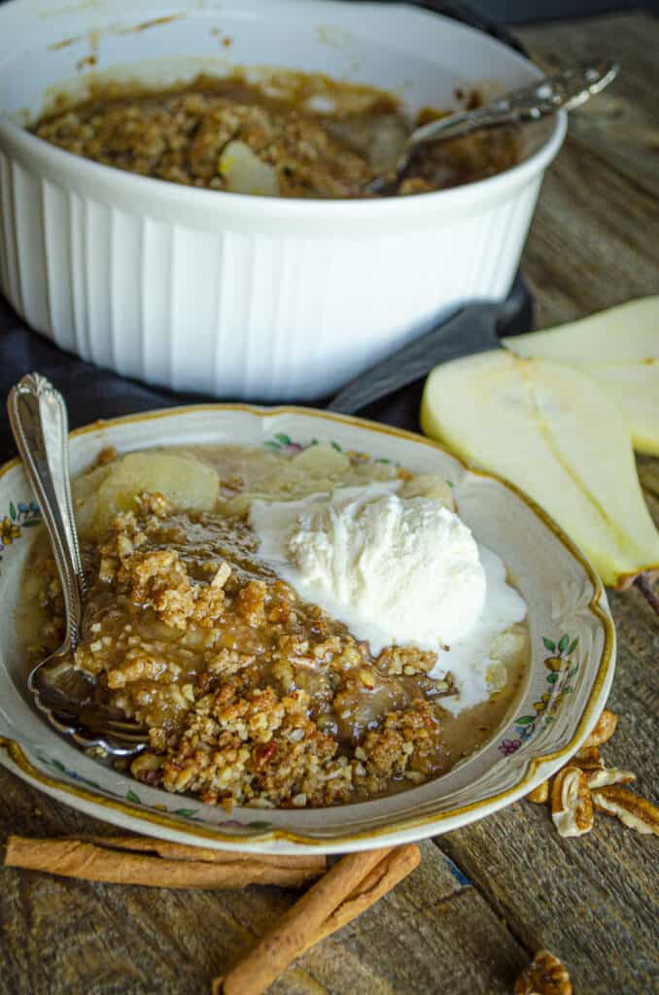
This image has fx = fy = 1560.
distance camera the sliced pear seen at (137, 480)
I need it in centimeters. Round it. 58
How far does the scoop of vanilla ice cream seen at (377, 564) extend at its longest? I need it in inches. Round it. 3
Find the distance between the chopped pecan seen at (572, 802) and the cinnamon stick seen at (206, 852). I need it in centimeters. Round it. 13
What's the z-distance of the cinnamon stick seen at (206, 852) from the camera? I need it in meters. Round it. 0.50
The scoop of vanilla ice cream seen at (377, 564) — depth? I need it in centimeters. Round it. 54
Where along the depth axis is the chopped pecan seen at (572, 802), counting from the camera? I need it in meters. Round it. 0.53
